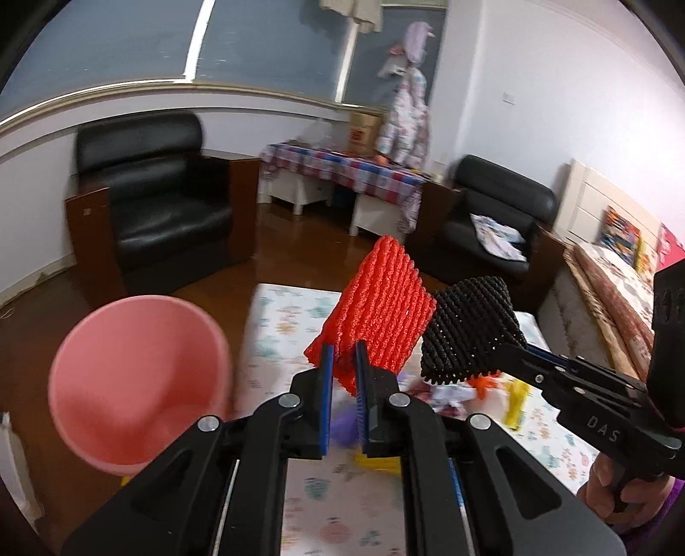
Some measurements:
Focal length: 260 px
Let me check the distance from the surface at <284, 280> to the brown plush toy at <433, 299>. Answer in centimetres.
I don't see a brown plush toy.

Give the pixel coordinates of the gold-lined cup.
The camera can't see the gold-lined cup from here.

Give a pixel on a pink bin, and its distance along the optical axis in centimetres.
<136, 385>, 27.9 cm

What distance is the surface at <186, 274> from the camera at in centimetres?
Its depth is about 101.5 cm.

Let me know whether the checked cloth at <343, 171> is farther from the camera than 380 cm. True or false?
False.

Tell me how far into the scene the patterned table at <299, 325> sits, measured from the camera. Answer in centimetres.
I'd say 33.7 cm.

